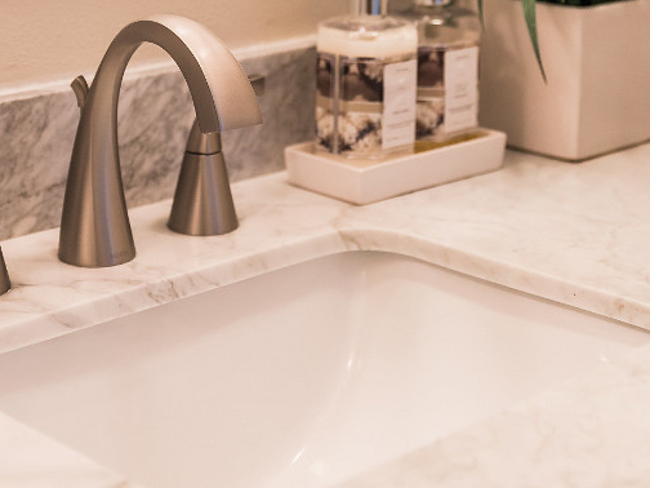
| depth of the soap dispenser bottle at <365, 71> | 6.2 feet |
| the chrome faucet depth | 5.6 feet |
| estimated 3D distance, the chrome faucet at <101, 142> to the white ceramic tray at <392, 168> | 1.0 feet |
| depth reading for the white ceramic tray | 6.2 feet |
| the soap dispenser bottle at <365, 71> ↔ the spot at pixel <489, 333> distance | 0.8 feet |
| Distance (the faucet handle at <205, 183>, the spot at pixel <600, 325>) | 1.1 feet |
| the spot at pixel <415, 307> z-depth | 5.9 feet |
